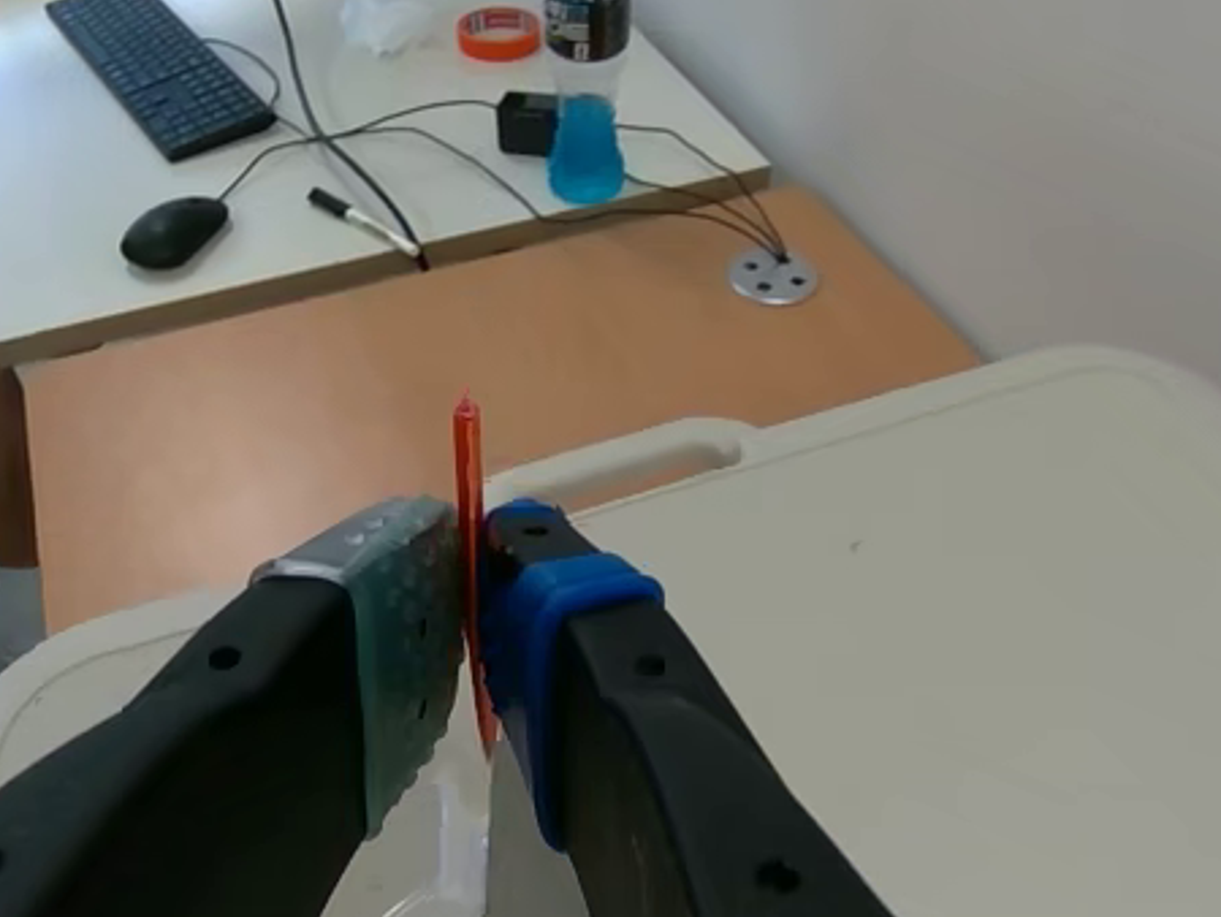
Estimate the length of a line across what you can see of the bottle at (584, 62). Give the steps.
True span ≈ 5.8 cm
Endpoints: (554, 62), (625, 62)
Span in pixels = 625 − 554 = 71 px
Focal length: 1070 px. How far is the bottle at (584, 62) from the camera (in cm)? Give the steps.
Distance from the camera = focal length × true span / span in pixels = 1070 × 5.8 / 71 = 87.4 cm
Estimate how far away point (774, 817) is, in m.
0.071
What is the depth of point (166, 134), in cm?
101.1
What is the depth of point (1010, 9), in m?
0.692
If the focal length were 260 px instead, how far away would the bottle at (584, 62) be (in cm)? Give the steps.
Distance from the camera = focal length × true span / span in pixels = 260 × 5.8 / 71 = 21.2 cm
